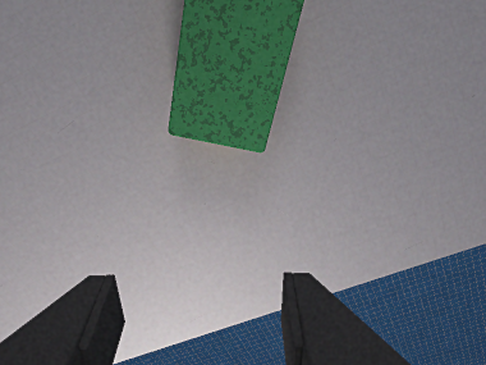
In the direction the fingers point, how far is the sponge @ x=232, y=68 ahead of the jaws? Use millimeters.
Estimated 212 mm.
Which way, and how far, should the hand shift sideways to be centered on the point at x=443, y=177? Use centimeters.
About 18.0 cm to the right, I think.
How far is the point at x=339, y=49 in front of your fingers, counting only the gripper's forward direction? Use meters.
Roughly 0.251 m ahead of the tips.
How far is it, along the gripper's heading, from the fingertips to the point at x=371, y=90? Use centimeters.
It's 25.1 cm.
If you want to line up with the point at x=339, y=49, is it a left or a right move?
Right for the point at x=339, y=49.
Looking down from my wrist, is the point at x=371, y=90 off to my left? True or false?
false
